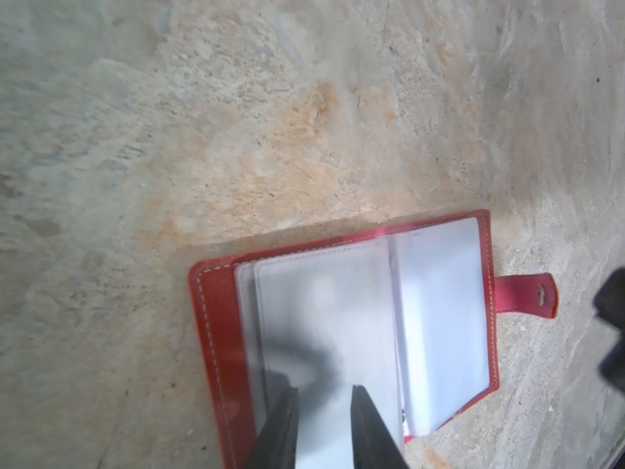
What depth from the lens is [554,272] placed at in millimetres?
190

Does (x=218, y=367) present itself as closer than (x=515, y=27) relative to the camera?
Yes

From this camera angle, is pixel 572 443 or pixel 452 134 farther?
pixel 572 443

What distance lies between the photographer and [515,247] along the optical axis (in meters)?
0.168

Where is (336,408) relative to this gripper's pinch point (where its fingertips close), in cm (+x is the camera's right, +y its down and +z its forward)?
(0.7, 1.4, 1.7)

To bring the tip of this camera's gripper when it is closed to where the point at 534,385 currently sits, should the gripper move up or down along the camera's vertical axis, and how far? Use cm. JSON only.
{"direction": "down", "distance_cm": 4.8}

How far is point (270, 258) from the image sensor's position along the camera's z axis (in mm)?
97

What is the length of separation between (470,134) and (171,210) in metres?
0.156

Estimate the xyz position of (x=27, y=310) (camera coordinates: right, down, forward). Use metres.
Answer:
(-0.076, 0.019, 0.072)

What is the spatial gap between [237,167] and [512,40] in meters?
0.191

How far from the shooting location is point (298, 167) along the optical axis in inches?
4.10

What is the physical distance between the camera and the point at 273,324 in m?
0.098

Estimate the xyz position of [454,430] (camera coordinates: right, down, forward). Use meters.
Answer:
(0.083, 0.107, 0.143)

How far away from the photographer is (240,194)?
0.095 meters

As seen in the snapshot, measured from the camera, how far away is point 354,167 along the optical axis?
4.53 inches

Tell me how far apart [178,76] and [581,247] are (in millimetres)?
300

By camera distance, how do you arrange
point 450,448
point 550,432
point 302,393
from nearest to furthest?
point 302,393 < point 450,448 < point 550,432

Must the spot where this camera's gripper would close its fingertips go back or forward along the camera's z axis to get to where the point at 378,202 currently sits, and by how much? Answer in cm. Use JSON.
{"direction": "forward", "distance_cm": 2.9}

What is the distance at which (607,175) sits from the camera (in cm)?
22.8

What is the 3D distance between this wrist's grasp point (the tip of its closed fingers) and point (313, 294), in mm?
36

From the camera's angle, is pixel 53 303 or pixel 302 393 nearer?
pixel 53 303

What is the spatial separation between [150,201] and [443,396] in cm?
16.1

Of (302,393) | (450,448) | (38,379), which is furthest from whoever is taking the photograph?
(450,448)

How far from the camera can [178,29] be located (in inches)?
3.46

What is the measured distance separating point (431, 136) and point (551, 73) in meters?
0.135

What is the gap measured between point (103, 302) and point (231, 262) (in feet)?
0.121

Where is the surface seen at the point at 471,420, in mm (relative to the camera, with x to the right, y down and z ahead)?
(97, 106, 150)
